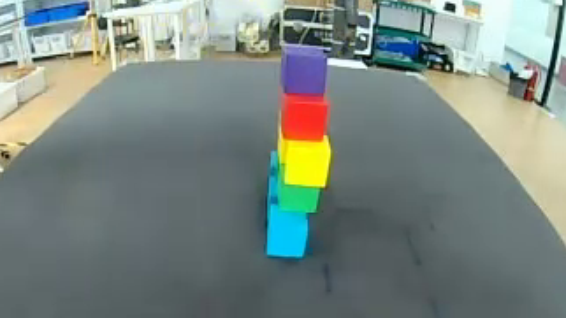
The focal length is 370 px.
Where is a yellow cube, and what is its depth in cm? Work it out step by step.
Position in the image: (306, 159)
Edges: (298, 185), (305, 140)
Span in the image = sqrt((305 - 298)^2 + (185 - 140)^2) = 46 px
Real span: about 3.3 cm
Depth = focal length * real span / span in the image = 370 * 3.3 / 46 = 26.5 cm
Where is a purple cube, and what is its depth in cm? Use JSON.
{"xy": [301, 62], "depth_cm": 24.2}
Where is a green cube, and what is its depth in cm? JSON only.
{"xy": [294, 197], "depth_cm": 27.2}
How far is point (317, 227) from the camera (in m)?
0.324
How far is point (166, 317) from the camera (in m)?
0.246
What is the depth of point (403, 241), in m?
0.305
